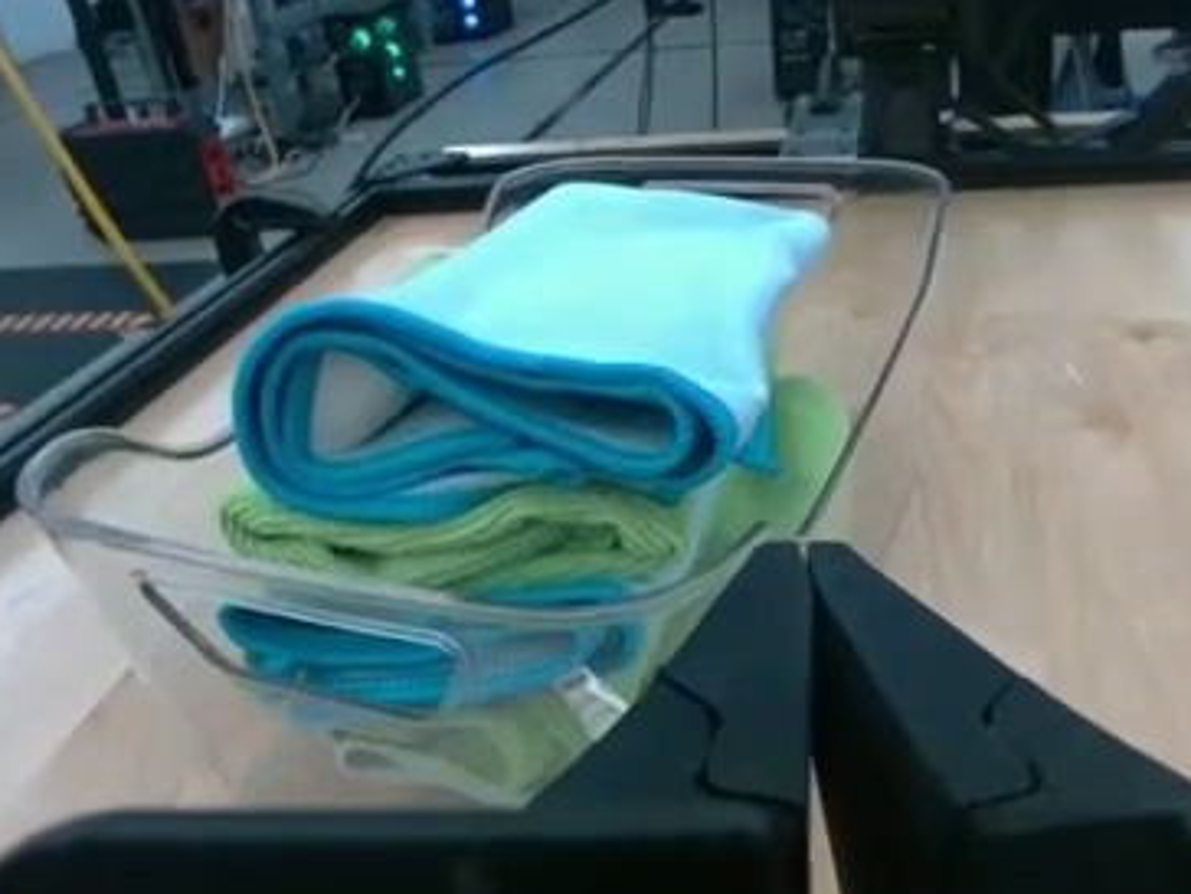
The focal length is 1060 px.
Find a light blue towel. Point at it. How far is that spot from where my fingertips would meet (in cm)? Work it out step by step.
Where the fingertips would meet: at (807, 599), depth ≈ 11.0 cm
Light blue towel: at (557, 358), depth ≈ 19.7 cm
Ahead = object depth − fingertip depth = 19.7 − 11.0 = 8.7 cm
Right of the fingertips ≈ -3.8 cm
Down from the fingertips ≈ -2.9 cm
Total distance = √(ahead² + right² + down²) = √(8.7² + (-3.8)² + (-2.9)²) = 9.9 cm
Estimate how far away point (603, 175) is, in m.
0.722
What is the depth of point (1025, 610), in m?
0.315
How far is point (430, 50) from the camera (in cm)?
445.9
